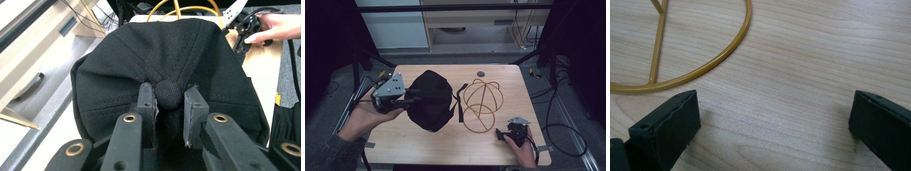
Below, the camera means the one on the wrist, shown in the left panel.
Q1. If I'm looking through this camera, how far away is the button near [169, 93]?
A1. About 4 in from the camera.

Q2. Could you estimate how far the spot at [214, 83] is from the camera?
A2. It's about 4 in away.

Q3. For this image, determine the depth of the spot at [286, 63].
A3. Roughly 40 in.

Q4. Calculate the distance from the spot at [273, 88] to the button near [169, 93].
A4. The distance is about 16 in.

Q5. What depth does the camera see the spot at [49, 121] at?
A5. 54 in from the camera.

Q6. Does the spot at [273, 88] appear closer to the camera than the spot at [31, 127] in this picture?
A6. yes

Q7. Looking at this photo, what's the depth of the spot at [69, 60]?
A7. I'd estimate 70 in.

